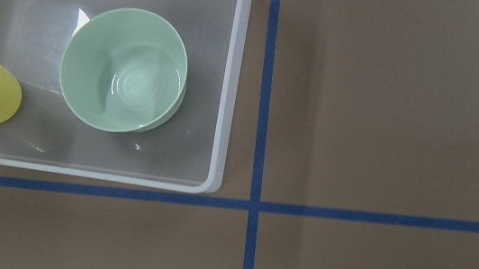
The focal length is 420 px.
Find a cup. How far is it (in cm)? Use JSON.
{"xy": [124, 62], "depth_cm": 43.2}
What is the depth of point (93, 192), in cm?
41.2
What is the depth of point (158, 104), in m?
0.421
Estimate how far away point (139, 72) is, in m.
0.429
